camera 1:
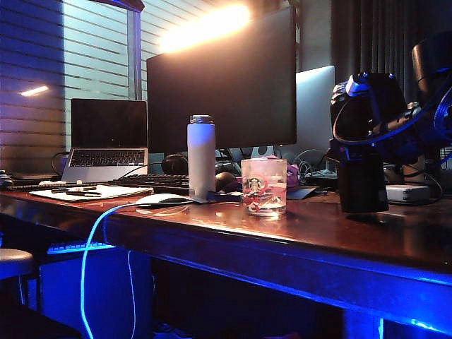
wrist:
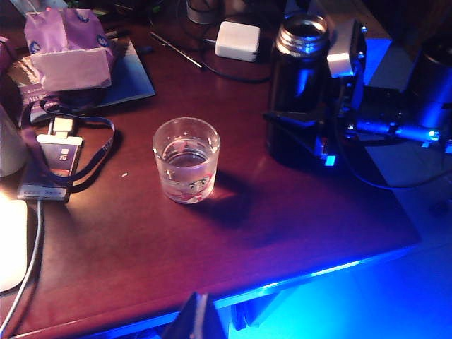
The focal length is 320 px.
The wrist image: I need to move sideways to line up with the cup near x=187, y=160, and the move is 0.054m to the left.
